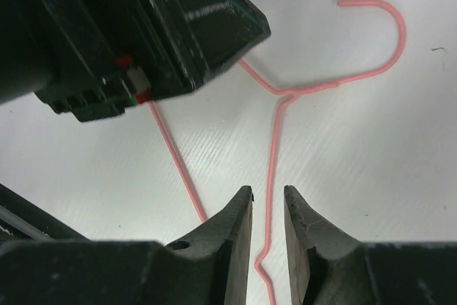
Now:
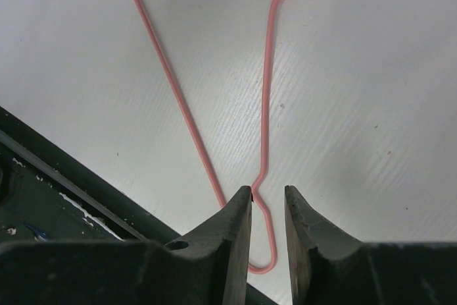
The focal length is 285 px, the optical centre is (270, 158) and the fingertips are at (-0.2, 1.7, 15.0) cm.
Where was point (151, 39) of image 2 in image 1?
[158, 124]
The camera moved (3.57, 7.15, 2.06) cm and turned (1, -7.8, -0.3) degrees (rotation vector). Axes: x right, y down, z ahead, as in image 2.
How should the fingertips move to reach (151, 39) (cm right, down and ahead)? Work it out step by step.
Same point in image 1: (158, 124)
Lens distortion: small
Corrected for the turn = (158, 124) rotated by (-1, 7.8, 0.3) degrees = (201, 130)
Disparity in y = 130 - 39 = 91 px
Pixels from centre = 130 - 158 = -28 px
Depth = (focal length · move down - pixels from centre · move ahead) / disparity = (285 · 7.15 - (-28) · 2.06) / 91 = (2037.75 - (-57.68)) / 91 = 2095.43 / 91 = 23.0 cm
Right of the camera = (x - centre x) · depth / focal length = (151 - 270) · 23.0 / 285 = -9.6 cm
Down from the camera = (y - centre y) · depth / focal length = (39 - 158) · 23.0 / 285 = -9.6 cm
From the fingertips = (right, down, depth) - fingertips = (-9.6, -9.6, 23.0) - (-0.2, 1.7, 15.0) = (-9.4, -11.3, 8.0) cm
Between the fingers? no
